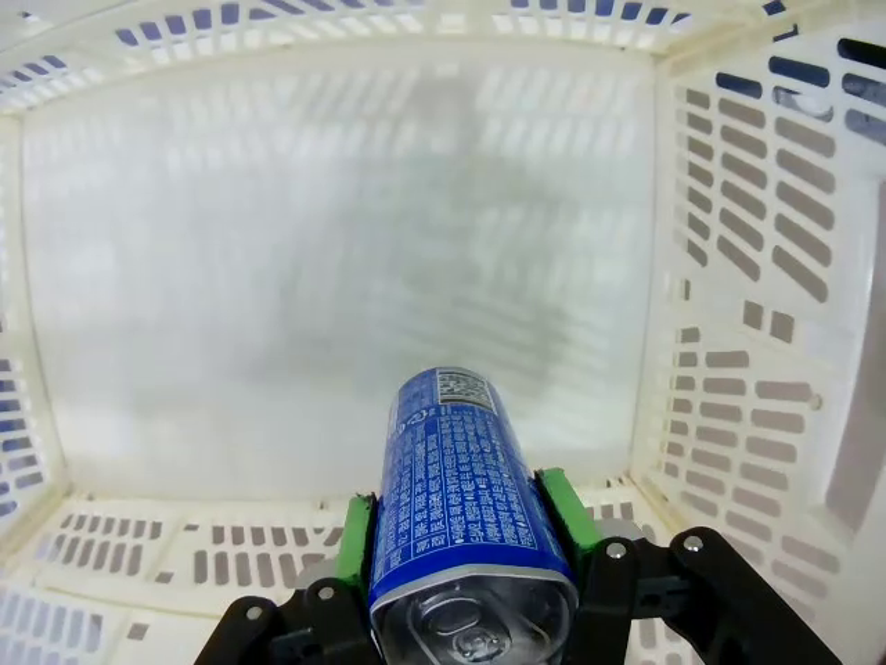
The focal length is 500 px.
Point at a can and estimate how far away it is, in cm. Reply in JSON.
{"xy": [472, 585], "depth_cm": 8.9}
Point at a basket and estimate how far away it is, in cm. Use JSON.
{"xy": [278, 207], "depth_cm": 21.7}
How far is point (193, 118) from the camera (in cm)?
19.8
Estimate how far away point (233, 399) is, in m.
0.245
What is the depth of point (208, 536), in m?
0.233
